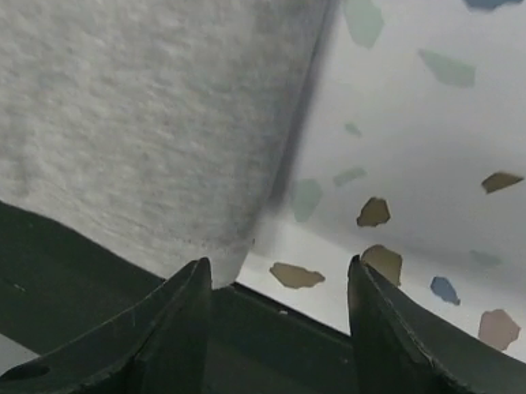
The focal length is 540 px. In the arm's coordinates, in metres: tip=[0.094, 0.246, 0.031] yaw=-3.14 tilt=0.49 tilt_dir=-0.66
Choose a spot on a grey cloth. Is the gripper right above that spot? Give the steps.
Grey cloth: pixel (101, 36)
Going straight down, the gripper lands at: (310, 224)
Error right in the picture ≈ -0.059 m
Error up in the picture ≈ 0.056 m
Picture right, in the arm's axes = (cos(yaw), sin(yaw)) = (cos(-3.14), sin(-3.14)) = (-1.000, -0.002)
Picture up, in the arm's axes = (-sin(yaw), cos(yaw)) = (0.002, -1.000)
Move = error right × picture right + error up × picture up = -0.059 × (-1.000, -0.002) + 0.056 × (0.002, -1.000) = (0.059, -0.056) m
Goal = tip + move = (0.094, 0.246) + (0.059, -0.056) = (0.153, 0.190) m
Length of the move = √(0.059² + (-0.056)²) = 0.081 m
Lined up (within 0.02 m)? 0.081 ≥ 0.02, so no
